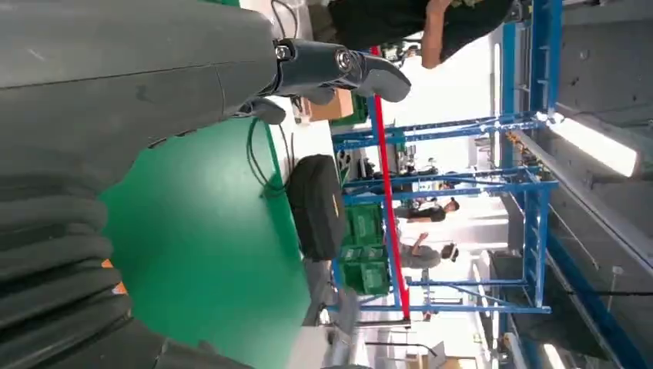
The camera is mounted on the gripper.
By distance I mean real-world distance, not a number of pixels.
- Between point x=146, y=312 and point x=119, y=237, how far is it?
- 9.4 centimeters
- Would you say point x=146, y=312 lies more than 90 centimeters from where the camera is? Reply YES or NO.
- NO
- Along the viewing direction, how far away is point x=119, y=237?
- 35.9 centimeters
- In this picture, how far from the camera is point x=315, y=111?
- 104.0 centimeters
